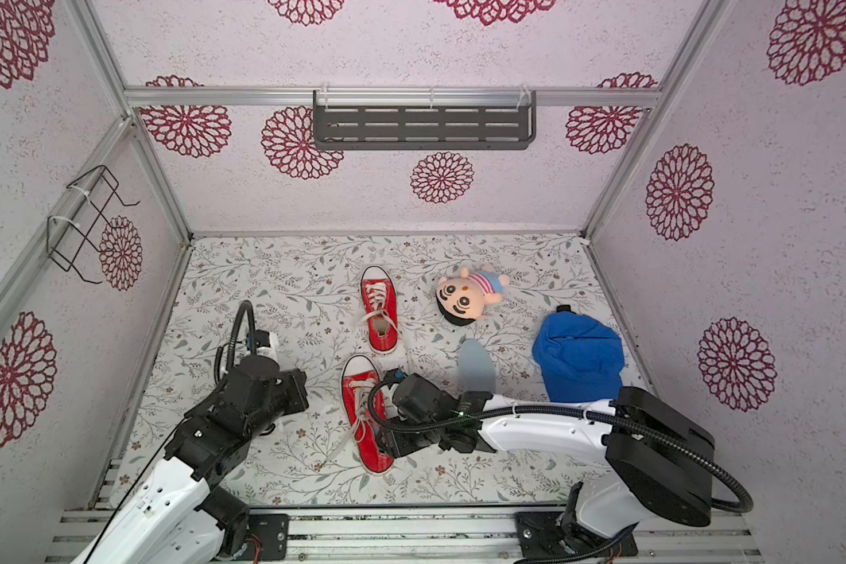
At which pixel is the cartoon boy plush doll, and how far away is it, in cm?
(462, 298), 98.7 cm
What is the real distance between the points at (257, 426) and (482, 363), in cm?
56.0
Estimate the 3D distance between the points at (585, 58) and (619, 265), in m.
0.560
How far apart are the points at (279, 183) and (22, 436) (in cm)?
75.5
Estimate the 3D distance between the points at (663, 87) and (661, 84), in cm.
0.9
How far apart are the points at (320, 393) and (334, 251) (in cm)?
42.3
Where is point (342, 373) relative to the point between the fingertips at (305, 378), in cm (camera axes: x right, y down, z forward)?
6.3, 1.9, 12.9
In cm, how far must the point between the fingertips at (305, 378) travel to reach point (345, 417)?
14.9
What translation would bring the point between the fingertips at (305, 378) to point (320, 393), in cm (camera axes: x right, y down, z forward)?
1.3, 6.6, 13.7
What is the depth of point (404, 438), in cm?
74.6
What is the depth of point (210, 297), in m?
1.103
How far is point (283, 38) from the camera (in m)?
0.865
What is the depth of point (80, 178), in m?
0.818
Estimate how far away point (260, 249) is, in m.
1.212
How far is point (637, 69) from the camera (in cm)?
92.9
